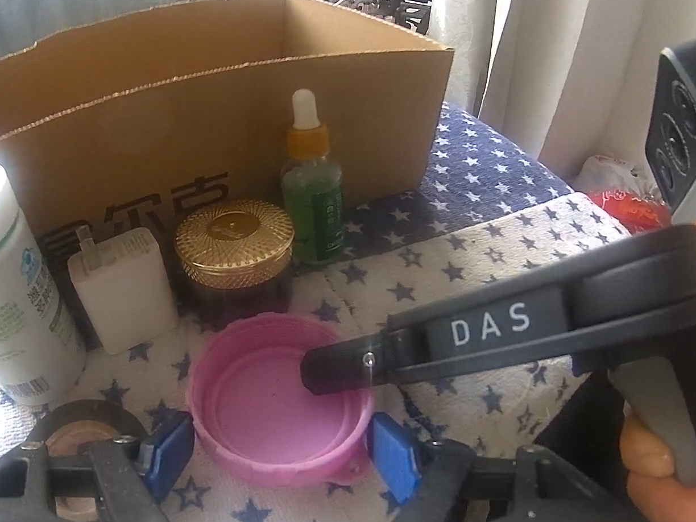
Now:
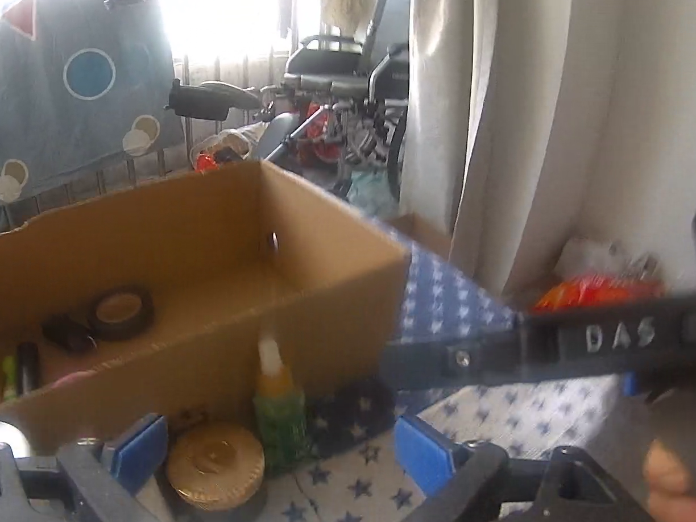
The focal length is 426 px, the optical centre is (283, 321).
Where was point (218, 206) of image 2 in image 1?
[241, 34]
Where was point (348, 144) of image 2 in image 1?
hidden
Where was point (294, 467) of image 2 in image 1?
[325, 265]
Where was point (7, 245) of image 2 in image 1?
[13, 66]
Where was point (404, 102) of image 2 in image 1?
[426, 2]
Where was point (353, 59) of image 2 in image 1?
out of view
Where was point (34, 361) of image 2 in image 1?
hidden
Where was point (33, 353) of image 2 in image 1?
hidden
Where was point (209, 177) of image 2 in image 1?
[229, 2]
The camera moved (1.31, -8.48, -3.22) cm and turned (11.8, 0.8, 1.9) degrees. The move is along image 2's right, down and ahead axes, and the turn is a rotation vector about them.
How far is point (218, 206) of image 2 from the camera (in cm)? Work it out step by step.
In image 1: (241, 34)
Lens distortion: too large to triangulate
Depth by eye ~ 43.0 cm
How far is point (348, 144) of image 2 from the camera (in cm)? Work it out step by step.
In image 1: hidden, so can't triangulate
Depth by eye ~ 137.7 cm
